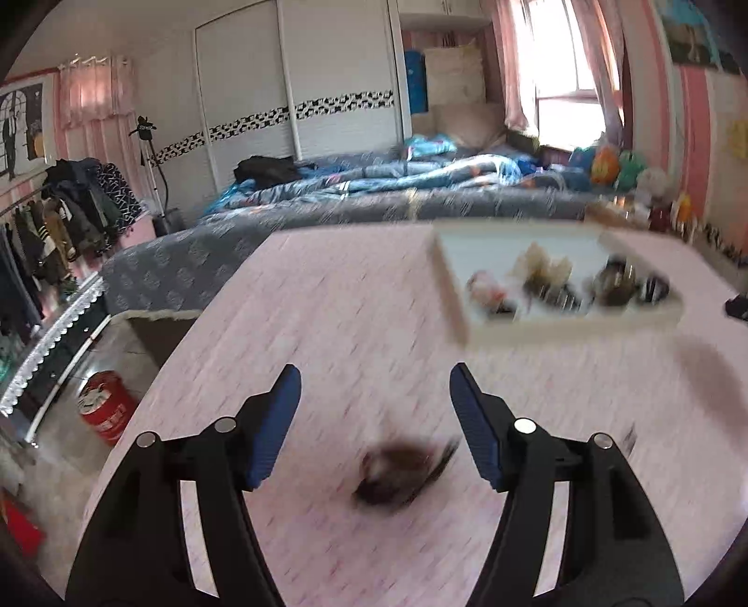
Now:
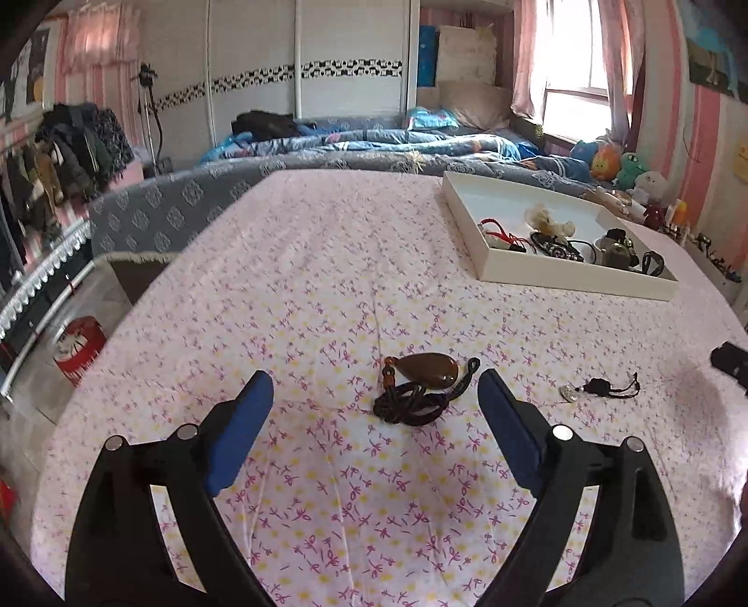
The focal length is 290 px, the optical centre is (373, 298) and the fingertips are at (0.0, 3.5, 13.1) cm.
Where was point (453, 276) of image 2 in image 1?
[439, 349]
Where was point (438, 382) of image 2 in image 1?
[418, 465]
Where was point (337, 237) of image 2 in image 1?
[326, 316]
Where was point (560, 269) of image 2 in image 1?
[552, 326]
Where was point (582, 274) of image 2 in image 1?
[576, 326]
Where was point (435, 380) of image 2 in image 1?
[415, 464]
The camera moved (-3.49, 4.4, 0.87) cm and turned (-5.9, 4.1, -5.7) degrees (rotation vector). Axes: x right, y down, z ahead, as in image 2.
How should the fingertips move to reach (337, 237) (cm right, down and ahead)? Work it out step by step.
Match in image 1: (326, 316)
Lens distortion: small
With the camera's turn undone = (326, 316) rotated by (5.9, -4.1, 5.7) degrees = (304, 280)
Parallax in y = 280 - 237 = 43 px
Pixels from centre = 280 - 298 = -18 px
Depth = (focal length * move down - pixels from centre * move ahead) / parallax = (290 * 4.4 - (-18) * 0.87) / 43 = (1276 - (-15.66)) / 43 = 1291.66 / 43 = 30.0 cm
Right of the camera ~ -3.9 cm
Down from the camera ~ -6.4 cm
From the fingertips = (right, down, depth) - fingertips = (-3.9, -6.4, 30.0) - (0.0, 3.5, 13.1) = (-3.9, -9.9, 16.9) cm
Between the fingers? no
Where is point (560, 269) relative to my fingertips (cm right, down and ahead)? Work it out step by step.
Match in image 1: (552, 326)
Lens distortion: too large to triangulate
Estimated depth ~ 23.5 cm
Right of the camera ~ 17.9 cm
Down from the camera ~ -2.8 cm
From the fingertips = (right, down, depth) - fingertips = (17.9, -2.8, 23.5) - (0.0, 3.5, 13.1) = (17.9, -6.3, 10.4) cm
Between the fingers? no
